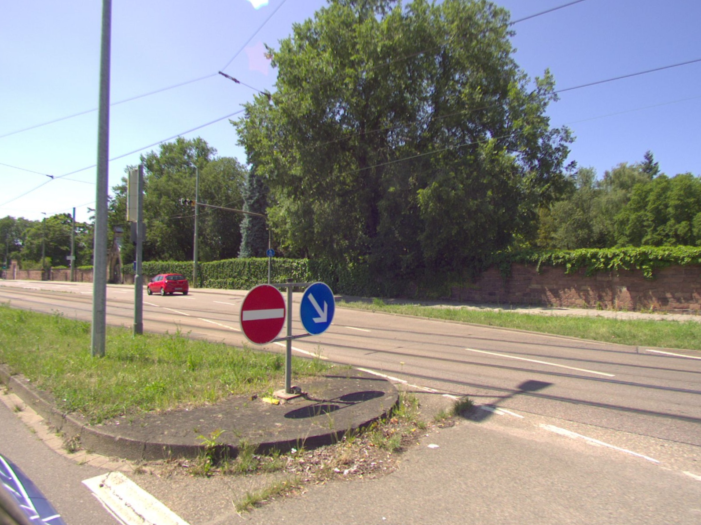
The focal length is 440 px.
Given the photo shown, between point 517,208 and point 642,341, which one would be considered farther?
point 517,208

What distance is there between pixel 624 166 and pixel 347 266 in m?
56.2

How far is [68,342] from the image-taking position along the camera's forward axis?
846 centimetres

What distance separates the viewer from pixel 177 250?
4894 centimetres

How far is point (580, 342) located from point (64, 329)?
39.3ft

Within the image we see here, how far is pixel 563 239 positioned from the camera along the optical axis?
215 ft

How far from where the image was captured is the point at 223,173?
53.6 m

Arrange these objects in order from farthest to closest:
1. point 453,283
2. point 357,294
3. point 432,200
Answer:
1. point 357,294
2. point 453,283
3. point 432,200

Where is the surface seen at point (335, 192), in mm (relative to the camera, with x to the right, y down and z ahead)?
(-802, -3615, 23407)

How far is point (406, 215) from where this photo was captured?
882 inches

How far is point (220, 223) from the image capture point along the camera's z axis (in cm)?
4976

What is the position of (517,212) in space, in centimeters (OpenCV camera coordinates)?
(785, -227, 2038)

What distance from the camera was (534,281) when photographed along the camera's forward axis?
1951cm

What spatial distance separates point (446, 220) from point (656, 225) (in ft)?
147

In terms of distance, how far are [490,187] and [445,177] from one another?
7.84ft

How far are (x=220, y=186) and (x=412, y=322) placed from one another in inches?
1558

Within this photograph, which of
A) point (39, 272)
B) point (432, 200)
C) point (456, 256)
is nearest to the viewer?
point (432, 200)

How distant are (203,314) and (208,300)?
31.3 feet

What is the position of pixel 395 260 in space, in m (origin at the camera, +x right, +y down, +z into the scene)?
(2.39, -0.10, 23.23)

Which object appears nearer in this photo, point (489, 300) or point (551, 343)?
point (551, 343)

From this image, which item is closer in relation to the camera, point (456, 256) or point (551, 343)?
point (551, 343)

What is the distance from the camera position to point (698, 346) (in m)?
8.88

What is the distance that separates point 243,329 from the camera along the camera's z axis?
12771 mm
